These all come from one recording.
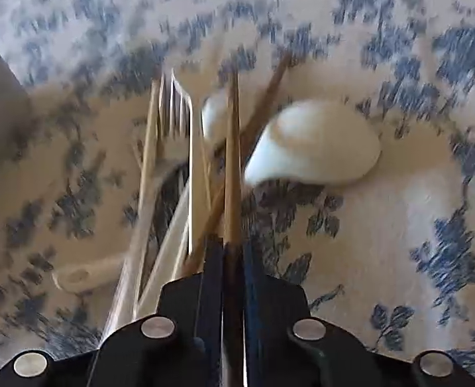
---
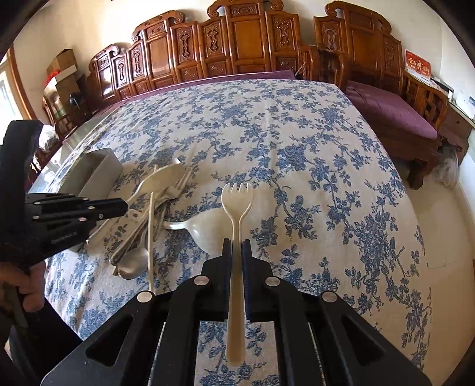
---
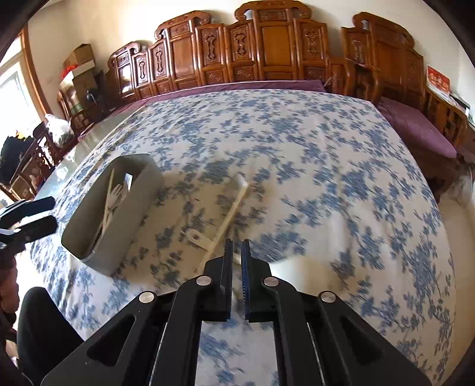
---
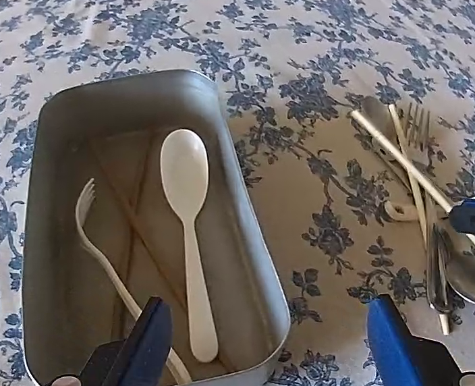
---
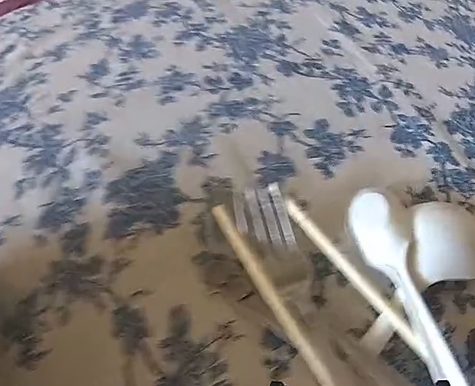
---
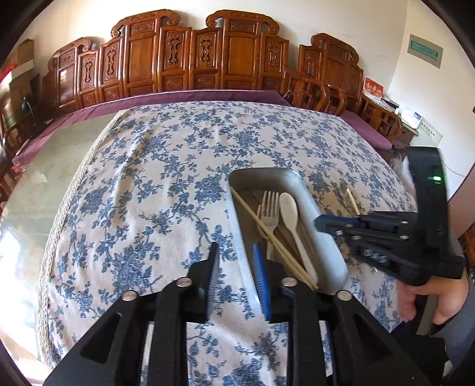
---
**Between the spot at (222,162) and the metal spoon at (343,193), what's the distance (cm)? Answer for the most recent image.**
Somewhere around 27.8 centimeters.

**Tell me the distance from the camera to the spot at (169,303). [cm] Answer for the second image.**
Roughly 6.9 centimeters from the viewpoint.

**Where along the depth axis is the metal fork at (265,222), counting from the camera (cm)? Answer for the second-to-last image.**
Maybe 22.8 centimeters.

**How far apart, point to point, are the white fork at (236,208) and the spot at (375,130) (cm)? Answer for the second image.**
Estimated: 81.7 centimeters.

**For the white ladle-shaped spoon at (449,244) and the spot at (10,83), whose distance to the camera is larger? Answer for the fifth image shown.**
The more distant is the spot at (10,83).

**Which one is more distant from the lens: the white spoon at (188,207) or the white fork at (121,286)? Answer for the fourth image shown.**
Looks like the white spoon.

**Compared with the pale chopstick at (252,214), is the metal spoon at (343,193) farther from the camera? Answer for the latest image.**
Yes

